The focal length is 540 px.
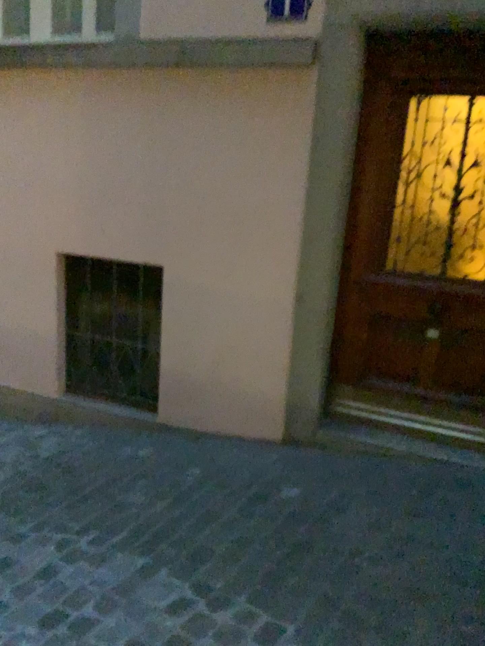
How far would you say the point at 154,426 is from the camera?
10.8 feet

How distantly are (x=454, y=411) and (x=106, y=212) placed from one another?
2.25m

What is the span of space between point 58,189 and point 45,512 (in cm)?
188

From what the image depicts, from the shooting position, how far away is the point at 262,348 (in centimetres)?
299

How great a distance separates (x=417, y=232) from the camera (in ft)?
9.26

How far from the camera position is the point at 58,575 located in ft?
6.40

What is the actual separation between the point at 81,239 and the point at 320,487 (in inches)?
78.7

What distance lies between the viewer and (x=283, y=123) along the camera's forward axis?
272 cm

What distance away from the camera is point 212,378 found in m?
3.14

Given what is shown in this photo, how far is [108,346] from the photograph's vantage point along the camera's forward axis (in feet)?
11.7

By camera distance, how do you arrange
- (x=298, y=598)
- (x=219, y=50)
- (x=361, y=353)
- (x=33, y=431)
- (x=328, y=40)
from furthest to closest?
(x=33, y=431)
(x=361, y=353)
(x=219, y=50)
(x=328, y=40)
(x=298, y=598)

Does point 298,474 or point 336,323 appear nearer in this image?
point 298,474

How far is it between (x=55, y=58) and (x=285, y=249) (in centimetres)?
172

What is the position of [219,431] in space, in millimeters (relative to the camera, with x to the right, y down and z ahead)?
(-127, 675, 3170)

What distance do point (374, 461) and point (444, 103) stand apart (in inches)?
70.7

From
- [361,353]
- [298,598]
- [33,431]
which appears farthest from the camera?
[33,431]

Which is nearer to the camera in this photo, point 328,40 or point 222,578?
point 222,578

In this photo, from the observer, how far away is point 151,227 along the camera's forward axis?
3.09 m

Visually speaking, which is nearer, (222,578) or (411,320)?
(222,578)

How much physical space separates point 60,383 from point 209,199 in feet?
5.38

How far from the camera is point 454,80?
2584 millimetres

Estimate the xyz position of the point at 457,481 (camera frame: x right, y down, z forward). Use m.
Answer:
(0.99, 0.76, 2.49)

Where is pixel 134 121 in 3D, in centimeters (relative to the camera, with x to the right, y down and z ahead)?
(-60, -108, 301)
